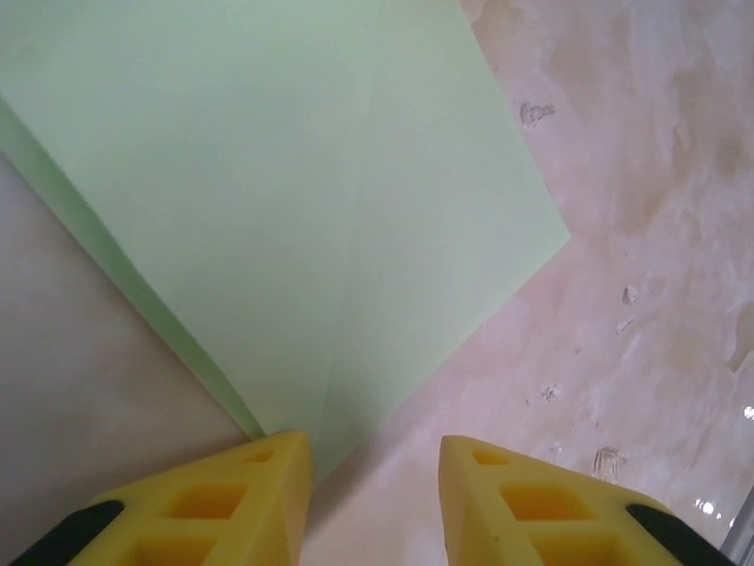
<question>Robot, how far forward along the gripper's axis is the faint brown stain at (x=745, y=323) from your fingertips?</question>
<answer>Roughly 107 mm</answer>
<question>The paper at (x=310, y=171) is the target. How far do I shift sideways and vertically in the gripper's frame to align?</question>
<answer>Left 13 mm, up 52 mm</answer>
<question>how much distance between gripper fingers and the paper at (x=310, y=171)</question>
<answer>Roughly 58 mm</answer>
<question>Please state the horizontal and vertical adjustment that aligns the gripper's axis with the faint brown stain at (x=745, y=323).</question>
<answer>Right 164 mm, down 31 mm</answer>
